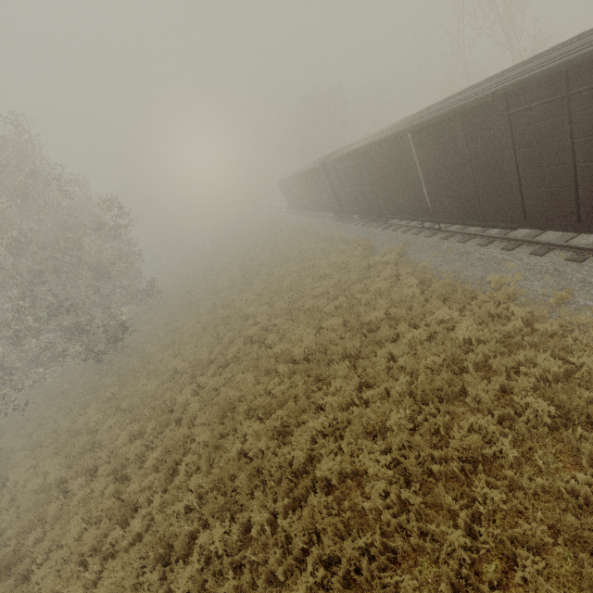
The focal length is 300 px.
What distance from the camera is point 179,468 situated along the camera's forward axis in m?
8.15

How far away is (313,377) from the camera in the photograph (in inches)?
371

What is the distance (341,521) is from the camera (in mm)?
5336

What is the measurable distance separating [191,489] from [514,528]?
7.29 meters

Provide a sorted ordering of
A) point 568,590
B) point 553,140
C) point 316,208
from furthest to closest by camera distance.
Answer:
point 316,208, point 553,140, point 568,590

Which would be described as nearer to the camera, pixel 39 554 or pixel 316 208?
pixel 39 554

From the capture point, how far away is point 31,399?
20.1 meters

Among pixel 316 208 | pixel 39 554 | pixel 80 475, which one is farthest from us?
pixel 316 208

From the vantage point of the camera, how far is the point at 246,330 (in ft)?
48.6

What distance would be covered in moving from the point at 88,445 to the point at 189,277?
25410mm

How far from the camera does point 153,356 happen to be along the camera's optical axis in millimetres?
17328

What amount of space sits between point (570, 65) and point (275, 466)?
10316 millimetres

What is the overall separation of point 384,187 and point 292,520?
13406 millimetres

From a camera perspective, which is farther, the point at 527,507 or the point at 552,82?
the point at 552,82

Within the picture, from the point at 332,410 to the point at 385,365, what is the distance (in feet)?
6.73

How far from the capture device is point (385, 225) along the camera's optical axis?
1812cm

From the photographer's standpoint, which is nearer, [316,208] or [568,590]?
[568,590]

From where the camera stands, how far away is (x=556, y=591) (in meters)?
3.65

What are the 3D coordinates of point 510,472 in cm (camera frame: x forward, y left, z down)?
(498, -360, 295)

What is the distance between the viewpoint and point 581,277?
7520 mm

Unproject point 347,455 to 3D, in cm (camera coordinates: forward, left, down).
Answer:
(633, -110, 339)

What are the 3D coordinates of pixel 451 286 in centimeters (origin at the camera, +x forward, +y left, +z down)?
(985, -516, -32)
